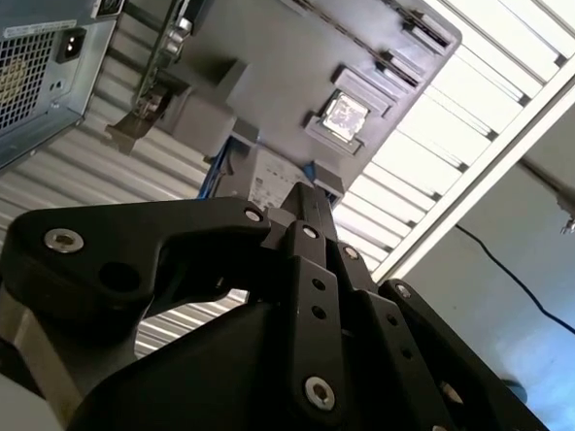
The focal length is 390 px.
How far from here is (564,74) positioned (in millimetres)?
332

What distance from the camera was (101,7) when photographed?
10.48 inches

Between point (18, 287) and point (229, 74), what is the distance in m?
0.247

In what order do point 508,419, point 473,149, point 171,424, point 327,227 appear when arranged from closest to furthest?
point 171,424
point 508,419
point 327,227
point 473,149

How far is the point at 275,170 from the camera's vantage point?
0.332 metres

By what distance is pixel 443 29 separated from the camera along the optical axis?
0.939ft

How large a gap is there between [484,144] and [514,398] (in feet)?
1.091

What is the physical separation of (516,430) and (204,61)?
0.325 meters

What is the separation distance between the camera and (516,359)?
5.644ft

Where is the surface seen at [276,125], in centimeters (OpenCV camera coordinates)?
(-1.0, -8.2, 35.2)

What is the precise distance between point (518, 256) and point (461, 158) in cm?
125.0

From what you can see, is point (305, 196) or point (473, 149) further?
point (473, 149)

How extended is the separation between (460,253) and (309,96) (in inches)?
48.98

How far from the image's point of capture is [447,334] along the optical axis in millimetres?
101

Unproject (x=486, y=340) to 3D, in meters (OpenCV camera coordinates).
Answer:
(0.867, 0.545, 1.648)

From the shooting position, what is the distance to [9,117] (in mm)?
260

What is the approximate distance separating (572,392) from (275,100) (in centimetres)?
228.6

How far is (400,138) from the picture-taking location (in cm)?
36.4

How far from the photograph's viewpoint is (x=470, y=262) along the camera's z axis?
1.411 meters

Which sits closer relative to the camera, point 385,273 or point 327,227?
point 327,227

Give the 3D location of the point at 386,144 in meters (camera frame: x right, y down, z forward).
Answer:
(0.095, -0.069, 0.368)

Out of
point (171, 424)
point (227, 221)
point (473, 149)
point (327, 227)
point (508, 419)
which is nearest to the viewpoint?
point (171, 424)
